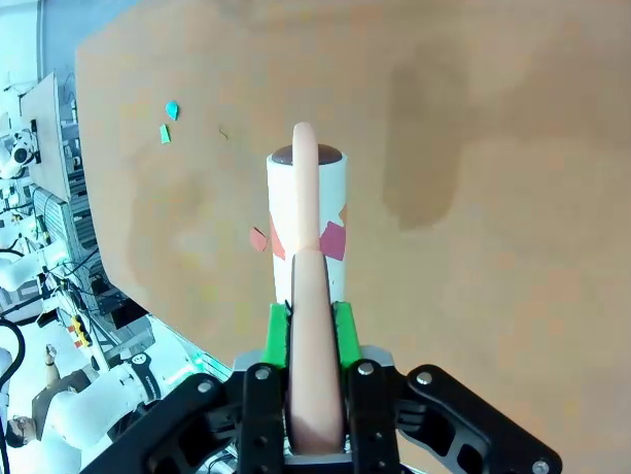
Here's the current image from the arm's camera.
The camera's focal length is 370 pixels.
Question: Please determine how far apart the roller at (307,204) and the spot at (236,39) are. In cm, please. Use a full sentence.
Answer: The roller at (307,204) and the spot at (236,39) are 28.7 cm apart.

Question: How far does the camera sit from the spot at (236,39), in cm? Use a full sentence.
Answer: Measured from the camera, the spot at (236,39) is 35.8 cm away.

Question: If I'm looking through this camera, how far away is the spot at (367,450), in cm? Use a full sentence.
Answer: Judging by eye, the spot at (367,450) is 8.4 cm from the camera.

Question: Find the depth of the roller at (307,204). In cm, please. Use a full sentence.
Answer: The roller at (307,204) sits 16.6 cm from the camera.

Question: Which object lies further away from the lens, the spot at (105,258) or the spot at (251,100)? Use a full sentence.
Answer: Comparing the spot at (251,100) and the spot at (105,258), the more distant object is the spot at (105,258).

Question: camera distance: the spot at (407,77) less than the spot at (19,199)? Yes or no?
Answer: yes

